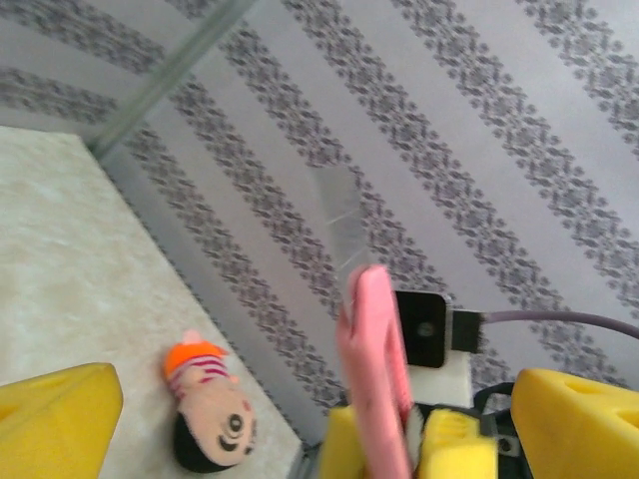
What translation, sideways and vertical only, points the jaws at the pink handle? -> Right 0.5 inches, up 0.5 inches.
Hey, is the orange plush toy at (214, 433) within 30 inches of your fingertips right now? Write 1 for yes and 0 for no. -> 1
Measure the sideways offset of the thin grey blade at (349, 259) from the jaws. -> Right 0.3 inches.
If I want the jaws centered on the thin grey blade at (349, 259) vertically in the wrist view, how far up or down do I go? -> Up 1.3 inches.
